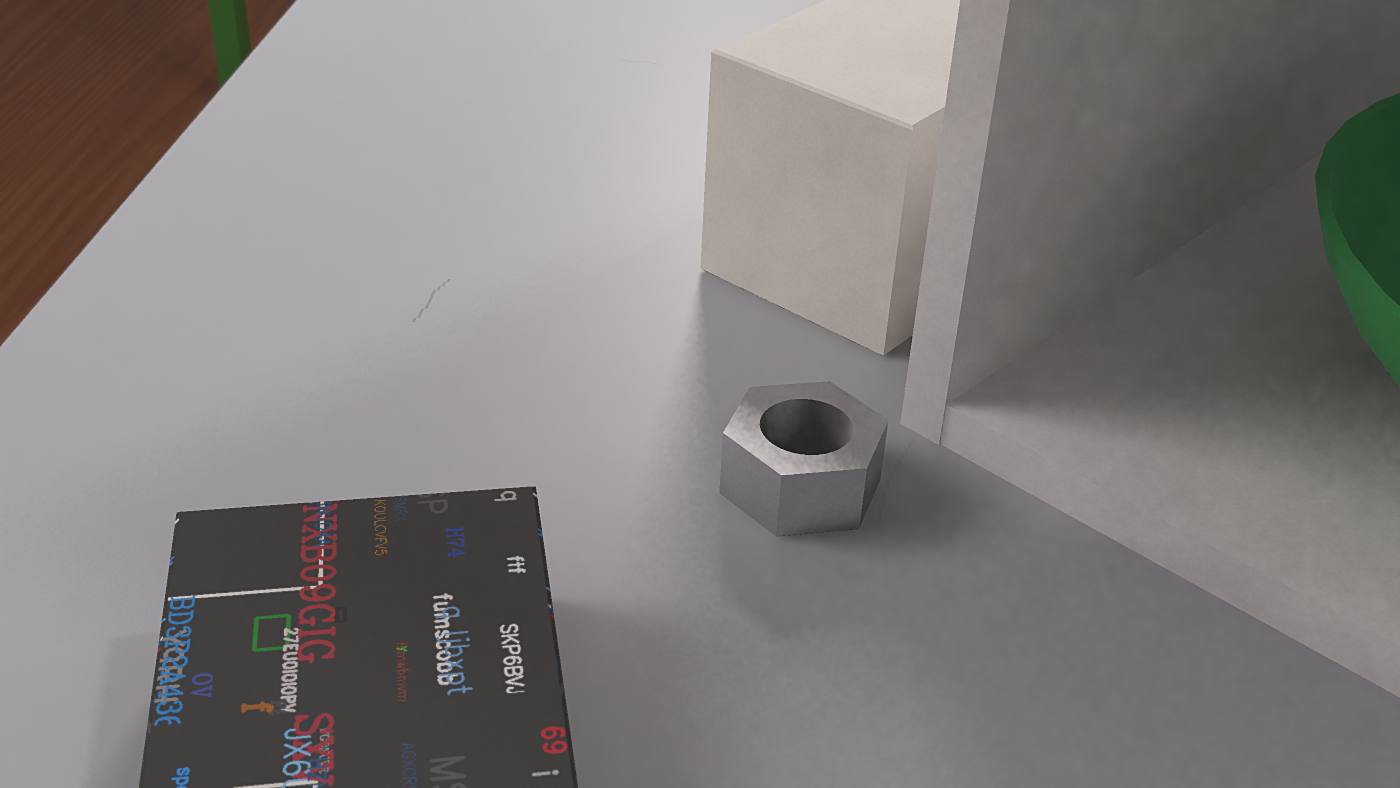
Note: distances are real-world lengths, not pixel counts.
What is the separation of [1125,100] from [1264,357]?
2.89 inches

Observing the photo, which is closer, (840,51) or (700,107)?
(840,51)

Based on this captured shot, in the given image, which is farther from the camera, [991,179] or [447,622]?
[991,179]

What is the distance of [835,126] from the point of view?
0.39 metres

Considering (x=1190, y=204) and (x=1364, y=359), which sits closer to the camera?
(x=1364, y=359)

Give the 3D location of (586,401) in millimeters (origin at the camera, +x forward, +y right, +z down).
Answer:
(390, -27, 2)

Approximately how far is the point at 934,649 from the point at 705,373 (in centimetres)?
10.4

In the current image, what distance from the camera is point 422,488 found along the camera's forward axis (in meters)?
0.36

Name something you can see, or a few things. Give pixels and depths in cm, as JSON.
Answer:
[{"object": "nut", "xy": [799, 479], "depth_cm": 34.4}]

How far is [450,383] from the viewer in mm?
393

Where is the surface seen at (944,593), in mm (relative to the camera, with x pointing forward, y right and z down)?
(340, 51, 41)

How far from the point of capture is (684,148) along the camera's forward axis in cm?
49.8

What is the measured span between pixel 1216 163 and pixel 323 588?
0.868 ft

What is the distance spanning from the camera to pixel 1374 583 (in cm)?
33.1

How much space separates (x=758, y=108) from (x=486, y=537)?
5.82 inches

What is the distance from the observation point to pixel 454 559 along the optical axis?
29.8 centimetres

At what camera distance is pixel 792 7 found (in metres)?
0.59

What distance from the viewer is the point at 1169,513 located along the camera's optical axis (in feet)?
1.14
